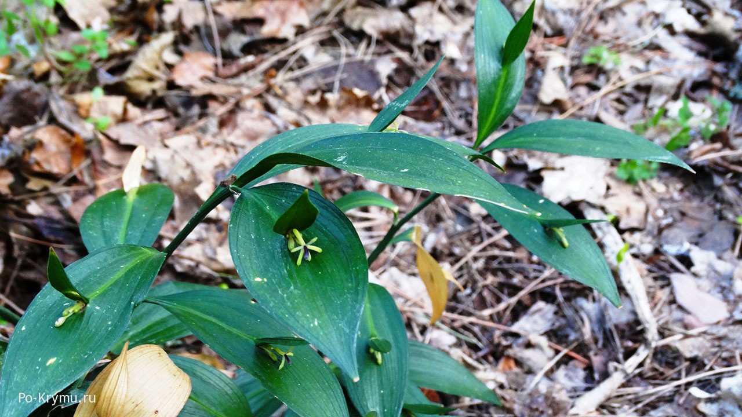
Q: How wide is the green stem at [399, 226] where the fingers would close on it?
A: 4 millimetres.
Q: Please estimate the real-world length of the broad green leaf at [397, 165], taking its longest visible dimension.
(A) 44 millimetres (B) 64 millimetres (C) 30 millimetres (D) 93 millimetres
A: (D)
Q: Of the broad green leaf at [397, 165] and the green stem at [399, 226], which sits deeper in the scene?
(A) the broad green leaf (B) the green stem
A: (B)
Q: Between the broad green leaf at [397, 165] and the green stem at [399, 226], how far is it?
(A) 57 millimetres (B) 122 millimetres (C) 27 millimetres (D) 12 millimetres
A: (B)
